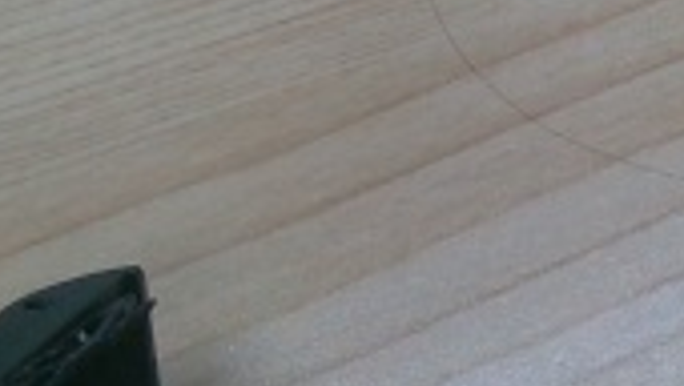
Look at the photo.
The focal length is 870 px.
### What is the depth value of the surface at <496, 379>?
approximately 0.102 metres

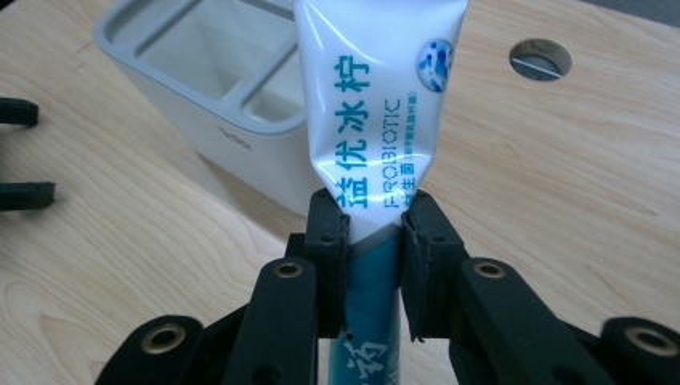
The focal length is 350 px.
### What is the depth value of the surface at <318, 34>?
approximately 0.076 metres

